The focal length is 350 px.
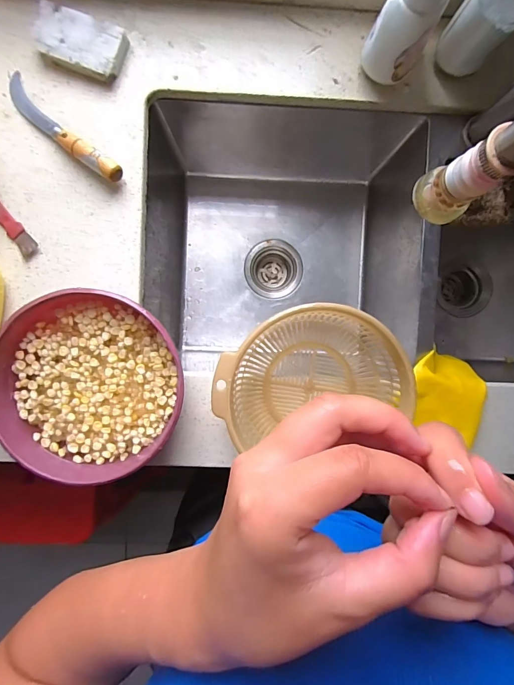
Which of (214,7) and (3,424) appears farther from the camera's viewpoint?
(214,7)

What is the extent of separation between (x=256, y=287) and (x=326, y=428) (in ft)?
1.793

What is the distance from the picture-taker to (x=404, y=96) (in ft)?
1.456

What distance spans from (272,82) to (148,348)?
1.197 ft

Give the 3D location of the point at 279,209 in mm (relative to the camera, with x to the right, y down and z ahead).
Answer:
(42, -250, 652)

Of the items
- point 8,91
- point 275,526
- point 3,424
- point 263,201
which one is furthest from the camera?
point 263,201

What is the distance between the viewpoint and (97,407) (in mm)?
404

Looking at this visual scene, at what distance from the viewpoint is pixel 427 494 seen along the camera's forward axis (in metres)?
0.129

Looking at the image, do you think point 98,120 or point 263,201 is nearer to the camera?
point 98,120

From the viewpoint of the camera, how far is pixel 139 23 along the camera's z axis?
42.7cm

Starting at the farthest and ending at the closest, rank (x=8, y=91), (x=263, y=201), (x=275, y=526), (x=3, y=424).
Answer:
(x=263, y=201) → (x=8, y=91) → (x=3, y=424) → (x=275, y=526)

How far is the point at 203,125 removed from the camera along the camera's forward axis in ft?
1.995

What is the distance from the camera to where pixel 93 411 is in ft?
1.325

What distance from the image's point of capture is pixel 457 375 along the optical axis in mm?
477

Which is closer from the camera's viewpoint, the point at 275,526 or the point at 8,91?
the point at 275,526

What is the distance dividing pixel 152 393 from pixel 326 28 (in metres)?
0.499

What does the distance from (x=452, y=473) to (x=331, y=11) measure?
55.3 centimetres

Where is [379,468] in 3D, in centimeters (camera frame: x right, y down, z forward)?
(4.4, 4.5, 12.7)

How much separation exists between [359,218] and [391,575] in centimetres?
62.9

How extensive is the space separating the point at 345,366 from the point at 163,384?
0.229 m

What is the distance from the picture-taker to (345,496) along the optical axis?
12.4 centimetres

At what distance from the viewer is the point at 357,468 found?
12.5cm

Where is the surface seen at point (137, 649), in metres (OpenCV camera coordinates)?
(-0.058, 0.148, 0.172)
